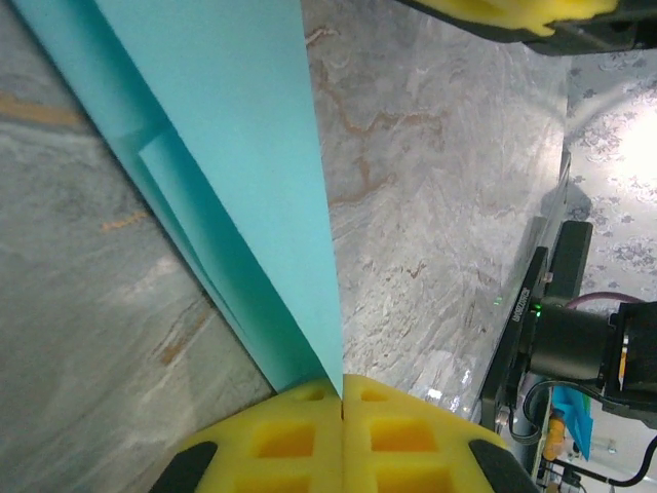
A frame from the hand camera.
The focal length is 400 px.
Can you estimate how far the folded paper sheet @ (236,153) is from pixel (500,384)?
28.5 cm
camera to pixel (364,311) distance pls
11.3 cm
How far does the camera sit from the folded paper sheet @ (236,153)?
5.8 cm
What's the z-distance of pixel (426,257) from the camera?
14.8 cm
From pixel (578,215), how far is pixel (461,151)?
52.1 cm
